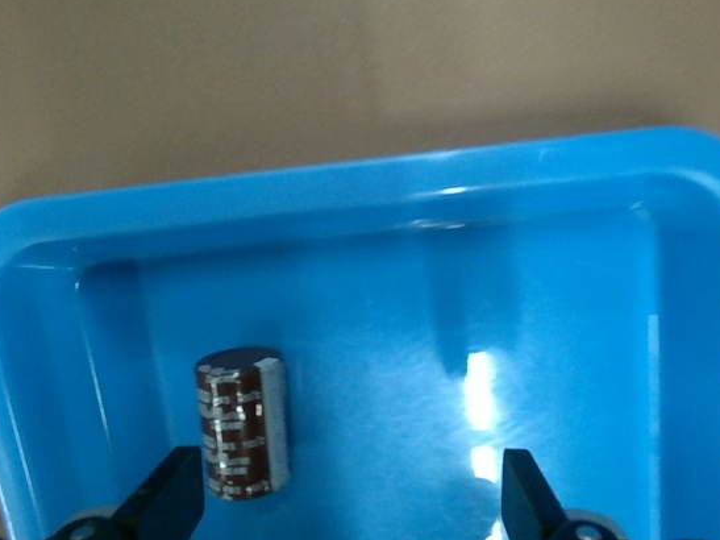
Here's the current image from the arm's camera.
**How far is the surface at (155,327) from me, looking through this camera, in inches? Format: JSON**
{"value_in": 7.7}

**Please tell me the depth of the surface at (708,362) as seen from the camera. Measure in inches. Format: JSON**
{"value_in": 6.5}

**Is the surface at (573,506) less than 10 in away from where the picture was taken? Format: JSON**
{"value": true}

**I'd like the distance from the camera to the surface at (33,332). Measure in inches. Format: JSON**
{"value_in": 7.1}

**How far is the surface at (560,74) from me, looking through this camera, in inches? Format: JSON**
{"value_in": 6.9}

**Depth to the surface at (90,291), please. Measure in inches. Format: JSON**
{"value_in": 7.6}

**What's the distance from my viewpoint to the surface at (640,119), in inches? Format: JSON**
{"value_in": 7.0}

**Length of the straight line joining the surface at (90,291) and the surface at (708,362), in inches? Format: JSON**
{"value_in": 8.7}

